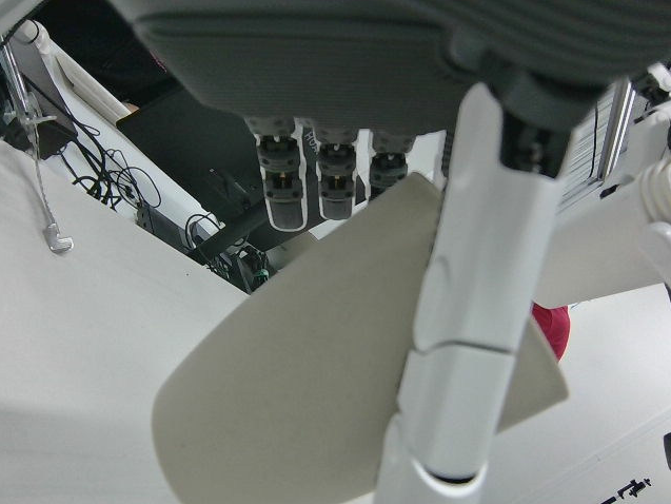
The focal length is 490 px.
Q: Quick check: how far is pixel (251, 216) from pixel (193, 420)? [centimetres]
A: 88.0
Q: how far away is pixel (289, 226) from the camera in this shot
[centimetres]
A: 21.7
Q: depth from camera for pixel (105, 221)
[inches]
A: 25.5
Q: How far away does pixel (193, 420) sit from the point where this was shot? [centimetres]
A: 12.3
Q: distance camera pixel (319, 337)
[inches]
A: 4.4
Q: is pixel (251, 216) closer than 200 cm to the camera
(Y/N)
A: Y
